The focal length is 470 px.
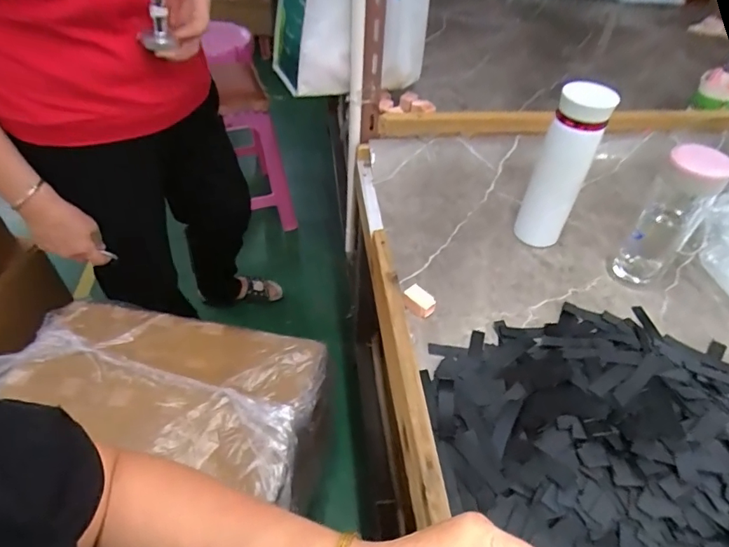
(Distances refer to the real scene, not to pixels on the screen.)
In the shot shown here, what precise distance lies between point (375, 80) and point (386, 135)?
0.337 feet

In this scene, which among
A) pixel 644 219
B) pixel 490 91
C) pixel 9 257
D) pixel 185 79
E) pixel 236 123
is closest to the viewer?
pixel 644 219

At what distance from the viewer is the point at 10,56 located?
0.556m

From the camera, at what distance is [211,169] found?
2.925ft

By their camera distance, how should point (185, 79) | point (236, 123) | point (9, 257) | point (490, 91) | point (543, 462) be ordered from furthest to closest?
point (236, 123) > point (9, 257) > point (490, 91) > point (185, 79) > point (543, 462)

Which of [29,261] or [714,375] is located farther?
[29,261]

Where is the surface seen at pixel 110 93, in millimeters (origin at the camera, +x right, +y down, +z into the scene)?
(-343, -243, 633)

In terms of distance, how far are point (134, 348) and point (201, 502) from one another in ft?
1.802

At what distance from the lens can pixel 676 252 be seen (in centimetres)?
59.0

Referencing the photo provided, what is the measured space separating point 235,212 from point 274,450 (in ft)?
1.960

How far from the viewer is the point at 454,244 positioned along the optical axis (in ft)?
2.221

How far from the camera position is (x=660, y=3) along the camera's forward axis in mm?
1440

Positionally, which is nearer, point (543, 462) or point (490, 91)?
point (543, 462)

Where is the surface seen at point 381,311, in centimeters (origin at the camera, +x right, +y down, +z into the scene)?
(2.2, 4.8, 58.8)

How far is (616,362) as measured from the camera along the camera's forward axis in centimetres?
46.9

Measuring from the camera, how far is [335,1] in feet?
2.172

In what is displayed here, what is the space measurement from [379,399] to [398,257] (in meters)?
0.555

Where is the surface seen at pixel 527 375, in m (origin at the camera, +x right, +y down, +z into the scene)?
(0.173, 0.108, 0.496)

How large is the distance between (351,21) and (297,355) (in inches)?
20.47

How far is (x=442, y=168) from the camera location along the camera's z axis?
80.9 centimetres

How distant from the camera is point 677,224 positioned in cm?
56.7

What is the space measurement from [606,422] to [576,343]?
11.9 cm

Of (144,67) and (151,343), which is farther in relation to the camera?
(151,343)
